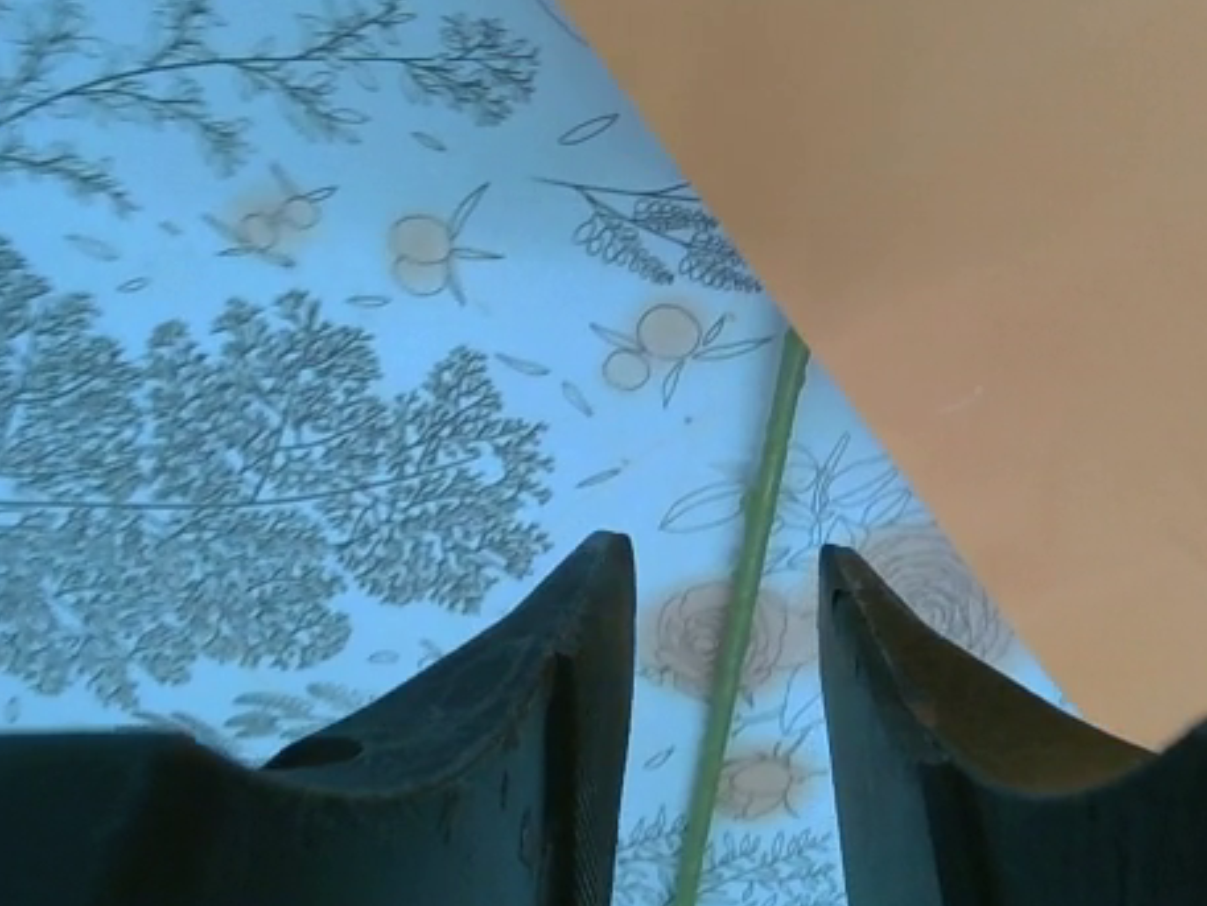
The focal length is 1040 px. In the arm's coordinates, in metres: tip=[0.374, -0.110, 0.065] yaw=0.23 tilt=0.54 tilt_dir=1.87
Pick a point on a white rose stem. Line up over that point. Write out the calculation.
White rose stem: at (791, 373)
Going straight down, the gripper lands at: (738, 439)
Gap right in the picture ≈ 0.009 m
Gap up in the picture ≈ 0.014 m
Picture right, in the arm's axes = (cos(yaw), sin(yaw)) = (cos(0.23), sin(0.23)) = (0.974, 0.228)
Picture up, in the arm's axes = (-sin(yaw), cos(yaw)) = (-0.228, 0.974)
Move = gap right · picture right + gap up · picture up = 0.009 · (0.974, 0.228) + 0.014 · (-0.228, 0.974) = (0.006, 0.016) m
Goal = tip + move = (0.374, -0.110) + (0.006, 0.016) = (0.380, -0.094) m
Length of the move = √(0.006² + 0.016²) = 0.017 m
Lined up to begin with (within 0.02 m)? 0.017 < 0.02, so yes
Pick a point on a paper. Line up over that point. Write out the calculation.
Paper: at (1126, 125)
Going straight down, the gripper lands at: (738, 439)
Gap right in the picture ≈ 0.065 m
Gap up in the picture ≈ 0.059 m
Picture right, in the arm's axes = (cos(yaw), sin(yaw)) = (cos(0.23), sin(0.23)) = (0.974, 0.228)
Picture up, in the arm's axes = (-sin(yaw), cos(yaw)) = (-0.228, 0.974)
Move = gap right · picture right + gap up · picture up = 0.065 · (0.974, 0.228) + 0.059 · (-0.228, 0.974) = (0.050, 0.072) m
Goal = tip + move = (0.374, -0.110) + (0.050, 0.072) = (0.424, -0.038) m
Length of the move = √(0.050² + 0.072²) = 0.088 m
Lined up to begin with (within 0.02 m)? 0.088 ≥ 0.02, so no
